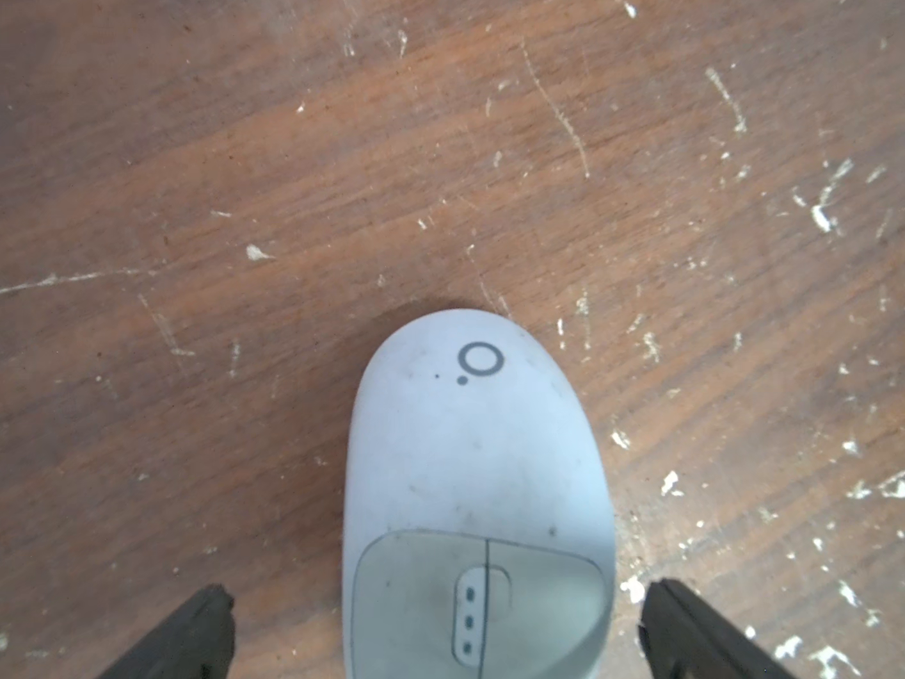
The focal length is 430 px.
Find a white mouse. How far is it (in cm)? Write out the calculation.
Location: (478, 508)
Edge pixels: (344, 530), (614, 530)
Span in pixels = 614 - 344 = 270 px
Real span ~ 5.9 cm
Distance = focal length * real span / span in pixels = 430 * 5.9 / 270 = 9.4 cm
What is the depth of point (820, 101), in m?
0.139
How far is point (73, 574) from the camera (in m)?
0.114
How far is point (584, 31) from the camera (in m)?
0.130
